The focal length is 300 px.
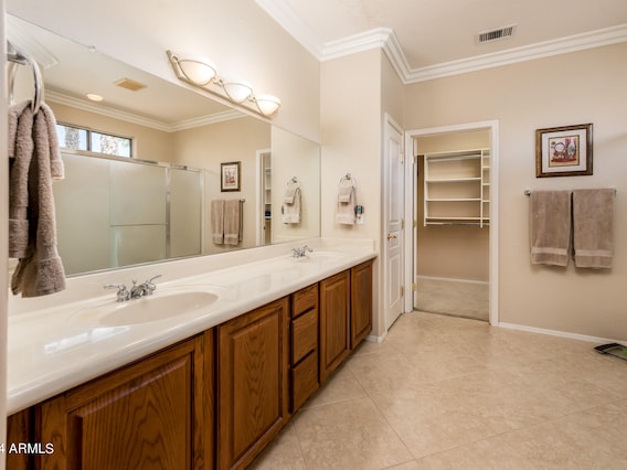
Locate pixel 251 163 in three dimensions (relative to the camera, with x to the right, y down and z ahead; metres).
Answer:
(-0.42, -0.49, 2.08)

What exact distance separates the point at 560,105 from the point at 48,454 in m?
3.87

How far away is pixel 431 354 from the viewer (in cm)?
244

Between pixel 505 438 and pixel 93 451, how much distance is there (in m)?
1.78

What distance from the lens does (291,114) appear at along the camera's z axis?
8.17 ft

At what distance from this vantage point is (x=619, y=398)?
1787mm

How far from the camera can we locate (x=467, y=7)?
227 cm

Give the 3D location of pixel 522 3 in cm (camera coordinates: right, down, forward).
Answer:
(159, -176, 222)

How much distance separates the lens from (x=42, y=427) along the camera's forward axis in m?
0.69

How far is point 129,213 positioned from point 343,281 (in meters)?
1.33

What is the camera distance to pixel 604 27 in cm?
245

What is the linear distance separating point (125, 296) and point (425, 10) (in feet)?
9.16

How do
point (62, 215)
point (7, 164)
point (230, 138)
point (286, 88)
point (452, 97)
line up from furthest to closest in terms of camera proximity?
point (452, 97), point (286, 88), point (230, 138), point (62, 215), point (7, 164)

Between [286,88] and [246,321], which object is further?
[286,88]

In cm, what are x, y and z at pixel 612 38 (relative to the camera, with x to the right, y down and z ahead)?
(257, -169, 248)

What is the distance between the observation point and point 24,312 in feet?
3.45

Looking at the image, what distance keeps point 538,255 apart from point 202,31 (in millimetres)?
3196

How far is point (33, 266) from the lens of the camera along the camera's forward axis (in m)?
0.74

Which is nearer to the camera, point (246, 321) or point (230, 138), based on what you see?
point (246, 321)

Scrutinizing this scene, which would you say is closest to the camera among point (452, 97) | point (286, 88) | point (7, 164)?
point (7, 164)

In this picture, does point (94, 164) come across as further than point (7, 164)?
Yes

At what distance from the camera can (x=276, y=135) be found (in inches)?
90.6

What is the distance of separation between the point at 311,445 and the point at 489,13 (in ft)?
10.7
